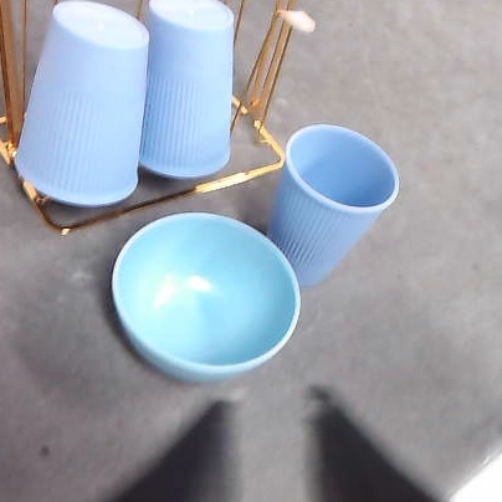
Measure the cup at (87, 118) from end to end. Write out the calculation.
Real span ≈ 12.6 cm
Opposite edges: (68, 203), (114, 9)
Span in pixels = sqrt((114 - 68)^2 + (203 - 9)^2) = 199 px
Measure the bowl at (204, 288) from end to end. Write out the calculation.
Real span ≈ 12.0 cm
Opposite edges: (121, 322), (290, 265)
Span in pixels = sqrt((290 - 121)^2 + (322 - 265)^2) = 178 px
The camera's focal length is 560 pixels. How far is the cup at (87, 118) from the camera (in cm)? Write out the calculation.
Distance from the camera = focal length * real span / span in pixels = 560 * 12.6 / 199 = 35.5 cm
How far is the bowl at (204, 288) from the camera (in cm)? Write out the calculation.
Distance from the camera = focal length * real span / span in pixels = 560 * 12.0 / 178 = 37.8 cm
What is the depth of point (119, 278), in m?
0.345
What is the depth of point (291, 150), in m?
0.390
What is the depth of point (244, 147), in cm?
53.9
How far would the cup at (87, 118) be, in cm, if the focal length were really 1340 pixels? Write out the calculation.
Distance from the camera = focal length * real span / span in pixels = 1340 * 12.6 / 199 = 84.8 cm
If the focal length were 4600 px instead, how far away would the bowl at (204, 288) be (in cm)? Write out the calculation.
Distance from the camera = focal length * real span / span in pixels = 4600 * 12.0 / 178 = 310.1 cm
